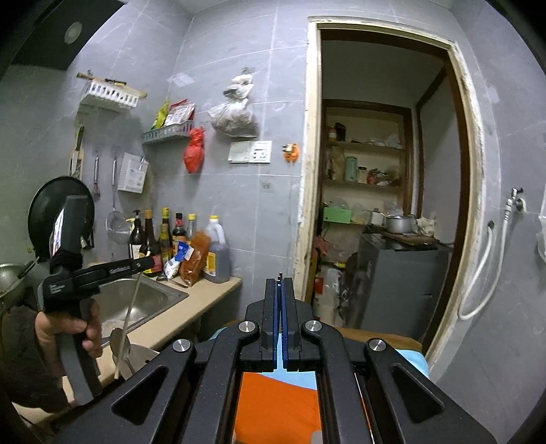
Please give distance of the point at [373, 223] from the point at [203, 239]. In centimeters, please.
155.5 cm.

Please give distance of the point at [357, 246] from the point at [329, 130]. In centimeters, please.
116.8 cm.

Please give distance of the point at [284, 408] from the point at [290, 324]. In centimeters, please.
32.7 cm.

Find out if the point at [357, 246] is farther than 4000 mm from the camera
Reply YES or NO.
NO.

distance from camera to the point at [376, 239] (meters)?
1.288 m.

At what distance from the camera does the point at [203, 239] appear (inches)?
30.0 in.

